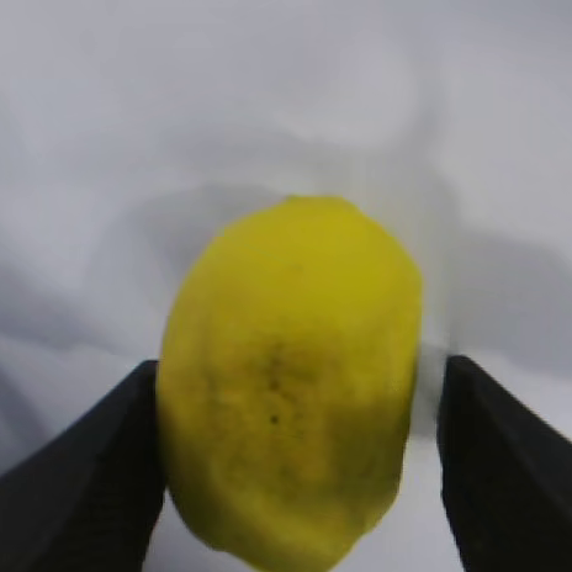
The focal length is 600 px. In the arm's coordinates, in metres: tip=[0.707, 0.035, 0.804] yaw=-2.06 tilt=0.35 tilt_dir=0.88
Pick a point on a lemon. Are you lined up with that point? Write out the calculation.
Lemon: pixel (292, 381)
Spot straight below the gripper: (300, 400)
Offset right in the picture ~ 0.008 m
Offset up in the picture ~ 0.021 m
Picture right, in the arm's axes = (cos(yaw), sin(yaw)) = (cos(-2.06), sin(-2.06)) = (-0.470, -0.883)
Picture up, in the arm's axes = (-sin(yaw), cos(yaw)) = (0.883, -0.470)
Move = offset right * picture right + offset up * picture up = 0.008 * (-0.470, -0.883) + 0.021 * (0.883, -0.470) = (0.015, -0.017) m
Target = tip + move = (0.707, 0.035) + (0.015, -0.017) = (0.722, 0.018) m
Length of the move = sqrt(0.015**2 + (-0.017)**2) = 0.023 m
Lined up (within 0.02 m)? 0.023 >= 0.02, so no
